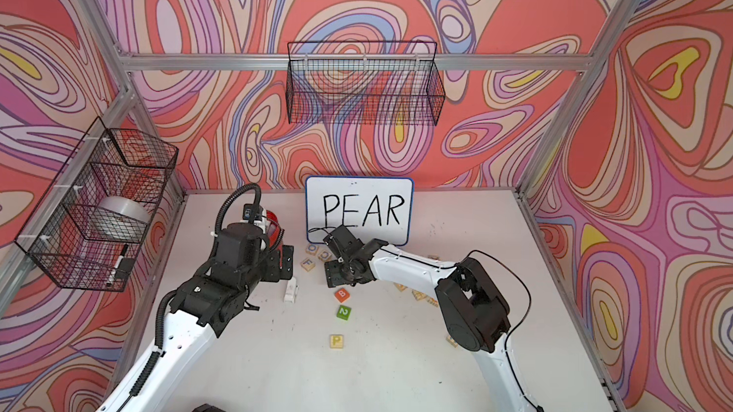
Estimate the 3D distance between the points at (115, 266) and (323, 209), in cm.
52.1
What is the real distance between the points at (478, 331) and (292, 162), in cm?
81.3
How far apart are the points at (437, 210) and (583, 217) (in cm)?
39.7
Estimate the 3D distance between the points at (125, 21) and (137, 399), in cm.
84.8
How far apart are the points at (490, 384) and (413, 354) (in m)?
0.261
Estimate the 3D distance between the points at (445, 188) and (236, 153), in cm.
71.8
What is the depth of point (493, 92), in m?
1.007
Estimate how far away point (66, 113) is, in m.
0.746
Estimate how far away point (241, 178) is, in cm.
122.6
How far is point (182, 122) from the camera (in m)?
1.057
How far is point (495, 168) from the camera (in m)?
1.211
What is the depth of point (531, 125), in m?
1.085
